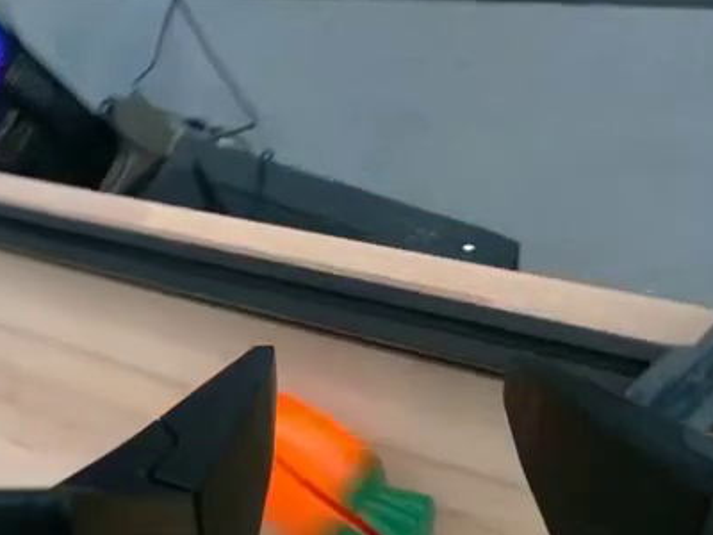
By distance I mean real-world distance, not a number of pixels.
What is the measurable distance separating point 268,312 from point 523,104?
1.135 m

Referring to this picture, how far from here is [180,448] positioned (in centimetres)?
6.6

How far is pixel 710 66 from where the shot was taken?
117.4 centimetres

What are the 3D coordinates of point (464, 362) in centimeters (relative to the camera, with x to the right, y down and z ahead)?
(3.9, 3.4, 21.0)

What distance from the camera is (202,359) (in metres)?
0.241

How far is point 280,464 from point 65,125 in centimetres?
104.7

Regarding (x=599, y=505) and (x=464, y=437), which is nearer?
(x=599, y=505)

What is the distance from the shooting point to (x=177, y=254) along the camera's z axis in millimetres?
245

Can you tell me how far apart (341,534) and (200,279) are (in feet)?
0.376

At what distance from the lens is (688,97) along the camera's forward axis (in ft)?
3.806

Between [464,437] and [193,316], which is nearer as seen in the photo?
[464,437]

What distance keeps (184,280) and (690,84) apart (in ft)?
4.052

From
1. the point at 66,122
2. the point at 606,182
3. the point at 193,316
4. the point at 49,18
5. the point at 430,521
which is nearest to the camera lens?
the point at 430,521

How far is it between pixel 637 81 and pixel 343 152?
61.5cm

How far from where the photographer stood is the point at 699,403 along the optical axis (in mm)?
173

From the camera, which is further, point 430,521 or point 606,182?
point 606,182

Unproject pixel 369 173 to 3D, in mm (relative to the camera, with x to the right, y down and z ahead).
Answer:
(27, -201, 1255)

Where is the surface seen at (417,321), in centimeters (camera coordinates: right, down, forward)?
(2.2, 2.0, 21.2)

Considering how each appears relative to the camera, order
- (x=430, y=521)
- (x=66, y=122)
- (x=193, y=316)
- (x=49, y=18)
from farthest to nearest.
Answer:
(x=49, y=18)
(x=66, y=122)
(x=193, y=316)
(x=430, y=521)

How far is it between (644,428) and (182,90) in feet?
5.063

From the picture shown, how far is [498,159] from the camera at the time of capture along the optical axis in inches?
47.24

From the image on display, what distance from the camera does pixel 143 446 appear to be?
6.6cm

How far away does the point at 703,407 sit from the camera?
17.3 cm
